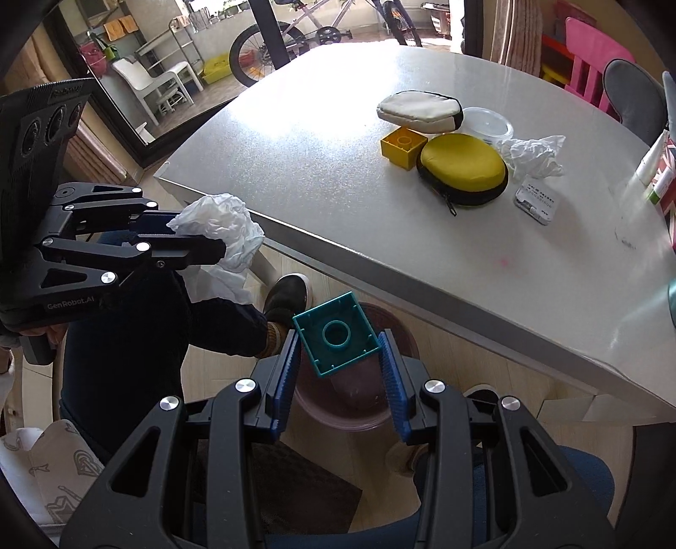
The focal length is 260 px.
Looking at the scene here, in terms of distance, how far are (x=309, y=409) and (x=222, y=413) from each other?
34.4cm

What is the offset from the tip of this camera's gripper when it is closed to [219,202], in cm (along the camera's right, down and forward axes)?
(-6.8, -7.7, 0.4)

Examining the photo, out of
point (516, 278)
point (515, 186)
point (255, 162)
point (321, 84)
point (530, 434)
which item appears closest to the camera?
point (530, 434)

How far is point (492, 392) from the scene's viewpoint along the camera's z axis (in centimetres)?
45.2

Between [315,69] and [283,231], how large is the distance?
0.393m

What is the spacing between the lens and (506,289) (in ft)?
0.502

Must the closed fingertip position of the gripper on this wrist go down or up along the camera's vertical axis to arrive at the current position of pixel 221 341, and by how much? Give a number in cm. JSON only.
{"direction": "down", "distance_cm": 6.3}

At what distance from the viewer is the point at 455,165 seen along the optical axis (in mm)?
172

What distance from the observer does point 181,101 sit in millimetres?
1790

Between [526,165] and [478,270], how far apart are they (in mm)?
110

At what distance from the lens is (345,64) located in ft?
1.228

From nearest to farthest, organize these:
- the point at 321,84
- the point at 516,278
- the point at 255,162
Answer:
1. the point at 516,278
2. the point at 255,162
3. the point at 321,84

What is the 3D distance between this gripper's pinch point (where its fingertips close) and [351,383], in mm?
462

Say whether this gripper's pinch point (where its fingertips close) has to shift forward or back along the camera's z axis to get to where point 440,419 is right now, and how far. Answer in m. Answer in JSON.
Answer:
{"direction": "back", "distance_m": 0.068}

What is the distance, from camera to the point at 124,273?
9.1 cm

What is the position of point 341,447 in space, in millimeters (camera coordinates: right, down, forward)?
(8, 396, 498)

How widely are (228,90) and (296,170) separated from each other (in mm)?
2142

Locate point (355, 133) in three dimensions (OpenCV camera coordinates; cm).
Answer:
(1.9, -15.4, 25.5)

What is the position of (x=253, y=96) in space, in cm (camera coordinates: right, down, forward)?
(-15.4, -32.3, 37.6)

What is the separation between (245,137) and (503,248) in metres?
0.332

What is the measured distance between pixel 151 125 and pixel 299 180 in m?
2.618

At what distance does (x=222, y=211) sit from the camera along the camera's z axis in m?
0.131

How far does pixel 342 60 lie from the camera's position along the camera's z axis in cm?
39.2

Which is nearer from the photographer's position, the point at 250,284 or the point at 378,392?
the point at 378,392

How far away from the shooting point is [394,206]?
7.91 inches

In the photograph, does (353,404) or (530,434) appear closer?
(530,434)
